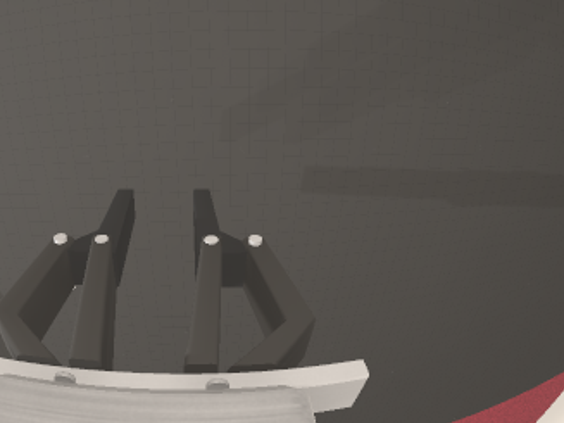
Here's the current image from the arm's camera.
Depth difference? the spot at pixel <535, 216> vs. the spot at pixel <78, 116>. Round it.
approximately 11 cm

Is the spot at pixel <544, 323> nearer the camera than the spot at pixel <154, 296>, or is it the reverse?
the spot at pixel <154, 296>

which one closer to camera, the spot at pixel <483, 282> or the spot at pixel <559, 31>?
the spot at pixel <559, 31>

Guess how far the spot at pixel <563, 192> is from the lens. Round it.
approximately 27 cm

What's the length of the vector from the spot at pixel <535, 216> to the spot at pixel <563, 192>? Round it.
approximately 4 cm

